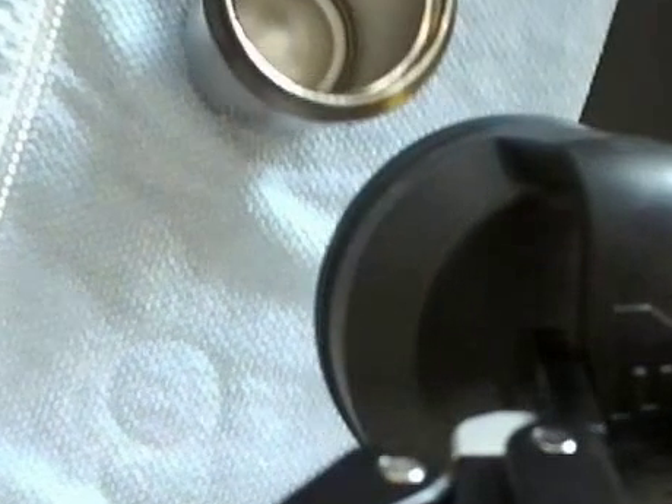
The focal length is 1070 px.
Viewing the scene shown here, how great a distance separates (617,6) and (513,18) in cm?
6.1

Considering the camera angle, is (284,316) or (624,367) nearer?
(624,367)

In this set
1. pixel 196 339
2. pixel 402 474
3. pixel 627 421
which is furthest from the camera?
pixel 196 339

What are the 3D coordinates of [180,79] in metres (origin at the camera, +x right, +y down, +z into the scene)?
(-0.075, -0.084, 0.544)

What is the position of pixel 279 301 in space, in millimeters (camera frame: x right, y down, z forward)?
(-28, 26, 565)

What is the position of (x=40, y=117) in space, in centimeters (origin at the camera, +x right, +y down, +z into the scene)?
(-14.0, -6.4, 53.7)

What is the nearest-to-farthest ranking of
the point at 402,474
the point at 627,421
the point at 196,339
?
the point at 402,474 → the point at 627,421 → the point at 196,339

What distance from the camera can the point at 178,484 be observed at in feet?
1.859

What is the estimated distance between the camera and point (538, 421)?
5.35 inches

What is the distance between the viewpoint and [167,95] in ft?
1.781

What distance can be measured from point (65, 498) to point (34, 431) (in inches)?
1.50

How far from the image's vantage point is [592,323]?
0.173m

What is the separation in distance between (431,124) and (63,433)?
246 millimetres

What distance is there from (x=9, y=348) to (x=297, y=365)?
0.466ft

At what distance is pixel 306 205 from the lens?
560 millimetres

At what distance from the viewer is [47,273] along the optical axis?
54.5cm

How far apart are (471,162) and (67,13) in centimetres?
37.2

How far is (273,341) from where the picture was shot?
1.861 ft

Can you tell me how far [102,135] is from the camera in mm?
542

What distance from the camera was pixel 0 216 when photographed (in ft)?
1.767

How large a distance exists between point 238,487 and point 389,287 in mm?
387

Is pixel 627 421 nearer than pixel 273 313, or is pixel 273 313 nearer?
pixel 627 421

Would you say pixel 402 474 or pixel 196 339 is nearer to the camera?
pixel 402 474
